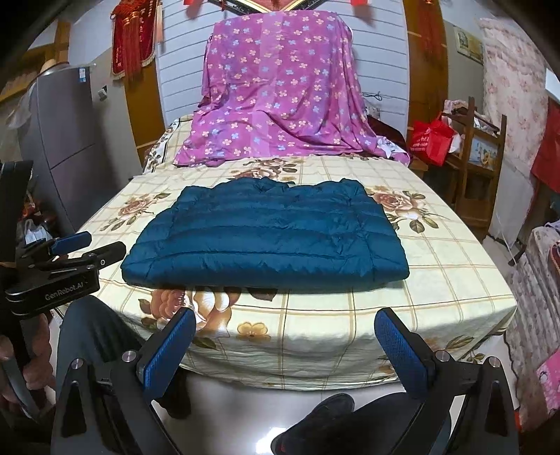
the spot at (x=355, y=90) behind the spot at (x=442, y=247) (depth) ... 51.4 cm
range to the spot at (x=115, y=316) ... 33.2 cm
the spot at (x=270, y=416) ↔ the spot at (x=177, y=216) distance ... 66.0 cm
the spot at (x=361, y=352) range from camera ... 32.5 cm
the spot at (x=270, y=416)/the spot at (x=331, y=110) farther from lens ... The spot at (x=331, y=110)
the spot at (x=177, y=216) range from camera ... 48.2 cm
